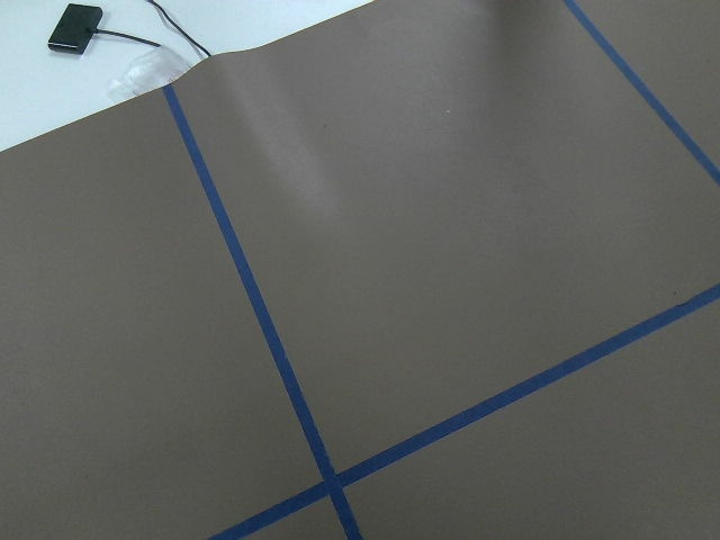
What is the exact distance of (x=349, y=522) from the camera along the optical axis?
0.371m

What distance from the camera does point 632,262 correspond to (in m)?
0.425

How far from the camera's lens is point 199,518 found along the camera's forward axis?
1.239 ft

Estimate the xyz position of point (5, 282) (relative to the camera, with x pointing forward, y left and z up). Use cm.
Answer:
(44.9, 30.6, -0.9)

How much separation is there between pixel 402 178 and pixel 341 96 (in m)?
0.106

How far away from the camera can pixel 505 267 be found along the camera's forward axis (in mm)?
430

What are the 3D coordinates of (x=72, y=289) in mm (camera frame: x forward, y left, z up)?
(444, 245, -15)

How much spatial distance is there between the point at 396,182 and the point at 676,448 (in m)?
0.298

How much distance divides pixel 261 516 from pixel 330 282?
18.3 cm

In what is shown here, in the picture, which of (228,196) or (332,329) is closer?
(332,329)

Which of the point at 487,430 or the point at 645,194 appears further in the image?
the point at 645,194

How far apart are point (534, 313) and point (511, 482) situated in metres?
0.129

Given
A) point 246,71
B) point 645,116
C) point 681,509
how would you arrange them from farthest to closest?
point 246,71 > point 645,116 > point 681,509

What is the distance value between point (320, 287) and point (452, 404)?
0.141 m

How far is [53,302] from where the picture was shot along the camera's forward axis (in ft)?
1.446

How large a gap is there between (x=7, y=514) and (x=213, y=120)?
0.364 meters

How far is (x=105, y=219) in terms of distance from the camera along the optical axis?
465 mm

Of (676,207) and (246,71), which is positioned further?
(246,71)

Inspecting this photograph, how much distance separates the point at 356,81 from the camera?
0.502 meters

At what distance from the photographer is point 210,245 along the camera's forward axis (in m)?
0.451

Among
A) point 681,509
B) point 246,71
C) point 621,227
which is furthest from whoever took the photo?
point 246,71

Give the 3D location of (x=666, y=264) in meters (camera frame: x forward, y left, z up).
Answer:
(0.423, -0.249, 0.006)

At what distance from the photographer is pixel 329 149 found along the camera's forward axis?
1.567 ft
